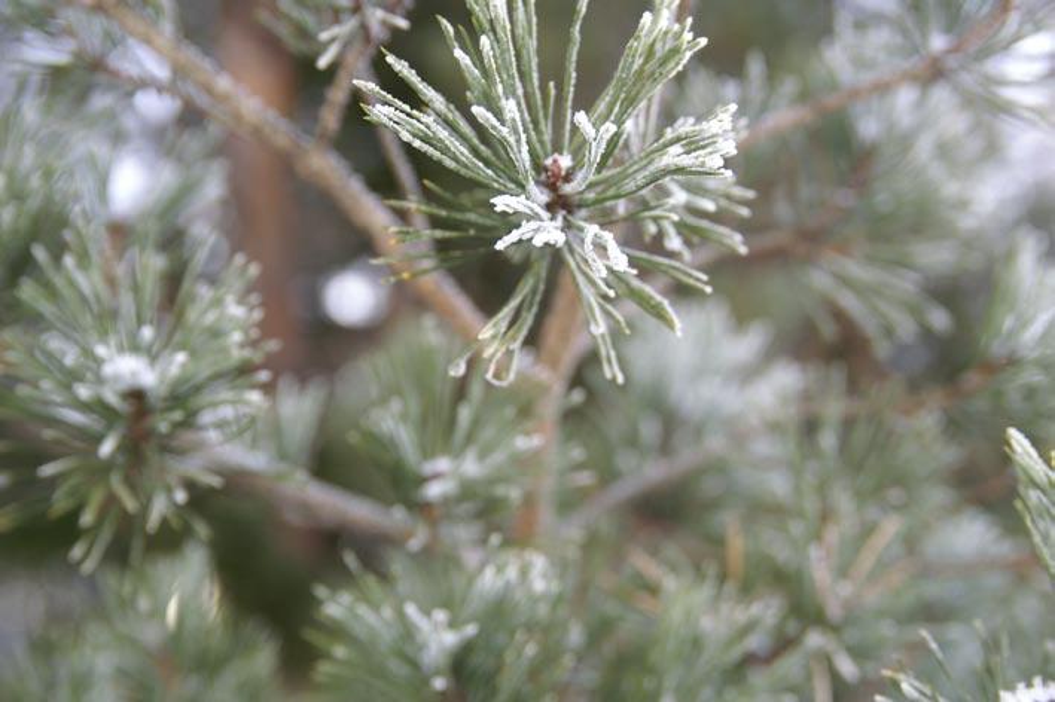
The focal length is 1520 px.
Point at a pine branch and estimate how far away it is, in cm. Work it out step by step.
Position in the image: (740, 436)
Edges: (561, 525), (1003, 369)
Size in pixels = √((1003 - 561)² + (525 - 369)²) = 469 px
Actual size ≈ 13.6 cm
Distance from the camera = focal length · actual size / size in pixels = 1520 · 13.6 / 469 = 44.1 cm
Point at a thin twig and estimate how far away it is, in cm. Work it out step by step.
Position in the image: (552, 402)
Edges: (531, 539), (567, 271)
Size in pixels = √((567 - 531)² + (539 - 271)²) = 270 px
Actual size ≈ 6.7 cm
Distance from the camera = focal length · actual size / size in pixels = 1520 · 6.7 / 270 = 37.7 cm
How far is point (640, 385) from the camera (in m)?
0.495
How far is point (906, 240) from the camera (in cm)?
43.8
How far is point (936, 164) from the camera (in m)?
0.446
